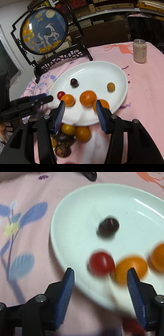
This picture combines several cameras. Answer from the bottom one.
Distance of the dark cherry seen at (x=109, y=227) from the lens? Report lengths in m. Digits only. 0.210
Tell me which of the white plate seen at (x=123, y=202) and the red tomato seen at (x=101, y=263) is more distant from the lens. white plate
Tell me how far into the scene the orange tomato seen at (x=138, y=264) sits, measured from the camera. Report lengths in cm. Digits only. 16.1
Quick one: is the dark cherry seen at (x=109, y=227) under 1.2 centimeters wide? no
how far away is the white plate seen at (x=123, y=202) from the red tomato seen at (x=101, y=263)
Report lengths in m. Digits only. 0.168
